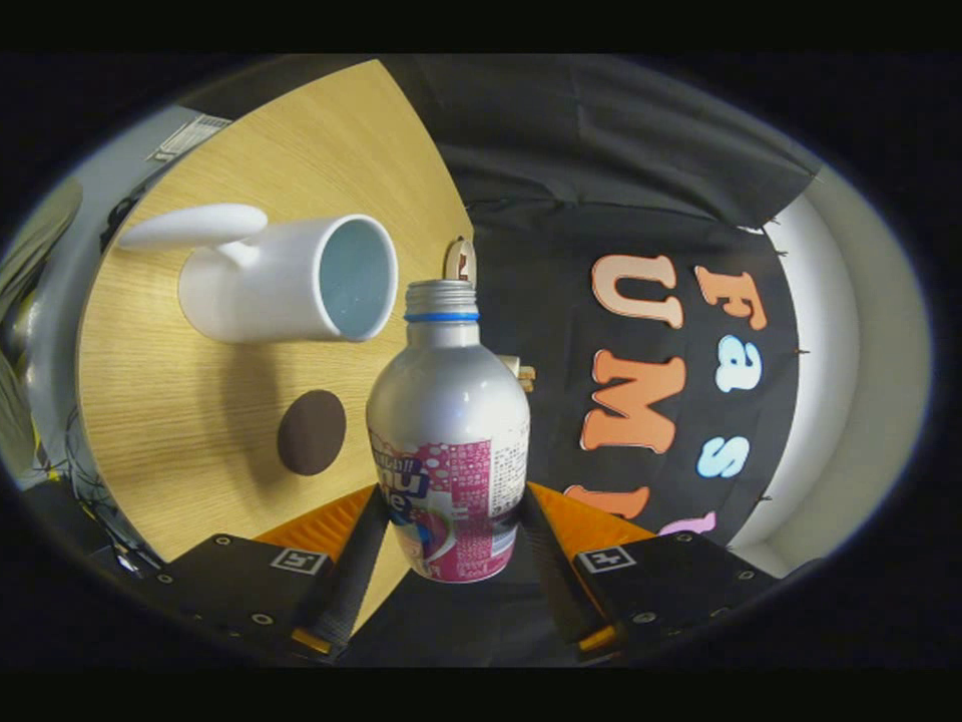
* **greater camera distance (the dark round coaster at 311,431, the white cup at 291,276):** dark round coaster
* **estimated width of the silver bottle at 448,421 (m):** 0.062
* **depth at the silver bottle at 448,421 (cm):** 10.7
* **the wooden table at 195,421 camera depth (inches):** 5.6
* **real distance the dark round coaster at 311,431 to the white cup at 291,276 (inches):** 7.5
